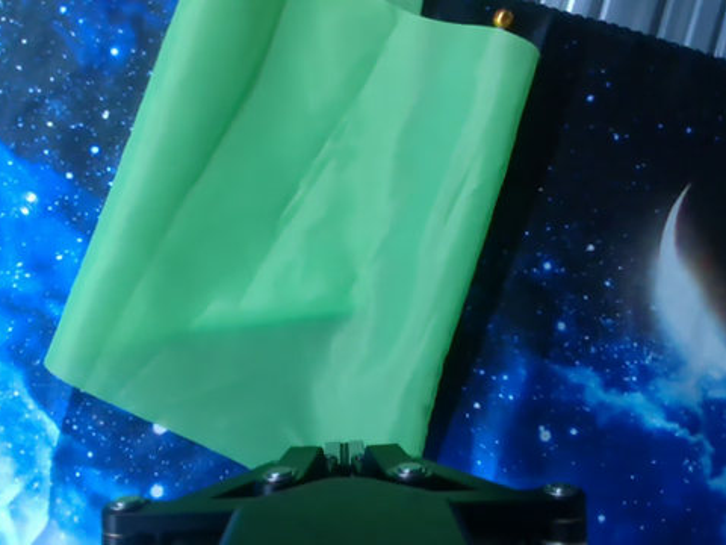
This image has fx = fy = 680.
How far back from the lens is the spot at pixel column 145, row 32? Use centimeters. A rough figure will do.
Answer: 42 centimeters
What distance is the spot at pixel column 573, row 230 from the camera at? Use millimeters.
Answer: 432 millimeters
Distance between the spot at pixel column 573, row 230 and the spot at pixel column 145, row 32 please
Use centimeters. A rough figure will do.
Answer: 29 centimeters
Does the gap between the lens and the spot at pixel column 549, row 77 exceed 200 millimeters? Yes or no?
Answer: Yes
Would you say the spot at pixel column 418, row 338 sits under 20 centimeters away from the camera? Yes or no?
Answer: No
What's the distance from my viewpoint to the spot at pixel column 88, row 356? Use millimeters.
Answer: 399 millimeters
